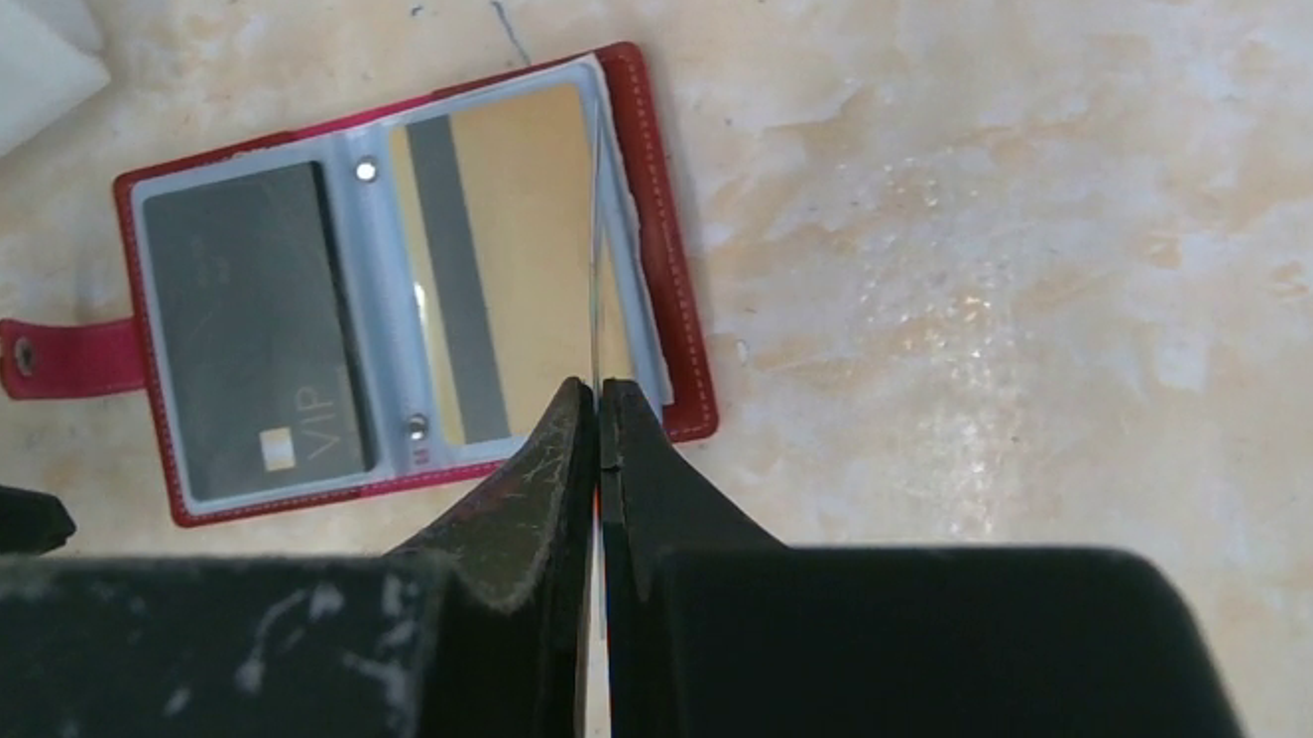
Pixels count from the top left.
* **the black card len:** 3 in
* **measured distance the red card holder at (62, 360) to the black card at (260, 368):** 2 in
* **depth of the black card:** 9 in
